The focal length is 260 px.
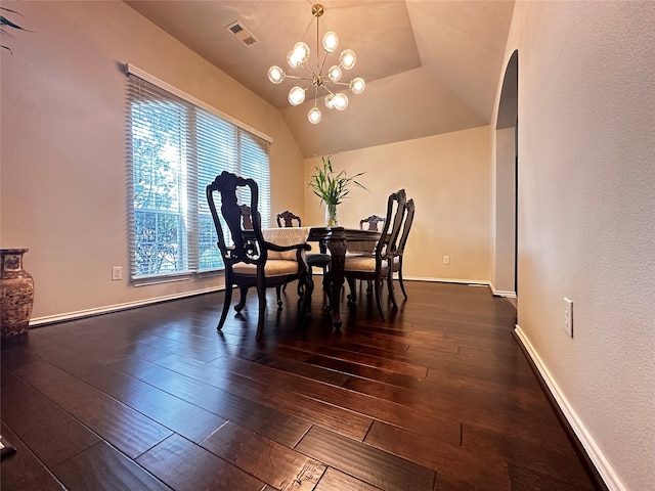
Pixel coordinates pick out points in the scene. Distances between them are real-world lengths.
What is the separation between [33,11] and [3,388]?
266 centimetres

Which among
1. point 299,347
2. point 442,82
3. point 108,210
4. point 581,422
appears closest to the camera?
point 581,422

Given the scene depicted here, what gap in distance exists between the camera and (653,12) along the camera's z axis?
512mm

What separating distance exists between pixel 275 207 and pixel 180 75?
213 centimetres

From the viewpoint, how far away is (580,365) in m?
0.81

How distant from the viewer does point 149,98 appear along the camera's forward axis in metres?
2.71

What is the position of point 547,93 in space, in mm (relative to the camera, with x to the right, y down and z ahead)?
(944, -653, 1127)

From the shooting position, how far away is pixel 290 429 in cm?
86

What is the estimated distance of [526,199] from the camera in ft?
5.00

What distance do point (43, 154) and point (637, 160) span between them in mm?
3233

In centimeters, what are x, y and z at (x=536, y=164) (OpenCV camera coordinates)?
(104, -41, 131)

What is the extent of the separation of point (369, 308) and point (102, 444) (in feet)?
6.56

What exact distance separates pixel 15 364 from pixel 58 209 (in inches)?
51.9

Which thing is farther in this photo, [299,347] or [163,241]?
[163,241]

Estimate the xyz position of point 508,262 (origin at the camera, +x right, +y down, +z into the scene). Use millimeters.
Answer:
(2013, 188, 2922)

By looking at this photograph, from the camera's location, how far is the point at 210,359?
4.52 feet

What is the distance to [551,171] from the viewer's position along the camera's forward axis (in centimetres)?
109

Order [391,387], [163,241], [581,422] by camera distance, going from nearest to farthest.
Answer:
1. [581,422]
2. [391,387]
3. [163,241]

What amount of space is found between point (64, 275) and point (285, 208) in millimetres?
3068

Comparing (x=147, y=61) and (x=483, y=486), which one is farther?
(x=147, y=61)

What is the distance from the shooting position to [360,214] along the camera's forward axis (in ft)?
15.5

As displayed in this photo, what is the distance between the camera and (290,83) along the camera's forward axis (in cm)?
390

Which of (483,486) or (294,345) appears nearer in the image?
(483,486)
